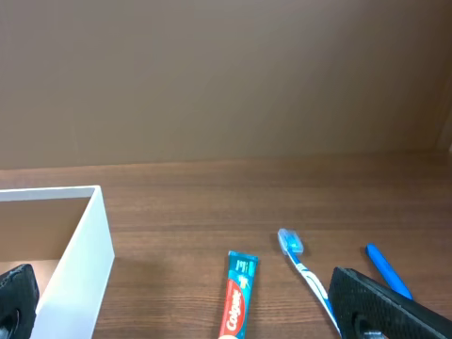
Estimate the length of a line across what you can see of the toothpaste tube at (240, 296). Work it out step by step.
True size ≈ 2.4 cm
Endpoints: (226, 295), (250, 297)
Size in pixels = sqrt((250 - 226)^2 + (297 - 295)^2) = 24 px
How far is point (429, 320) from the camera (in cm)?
6.1
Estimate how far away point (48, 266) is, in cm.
36.7
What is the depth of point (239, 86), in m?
0.567
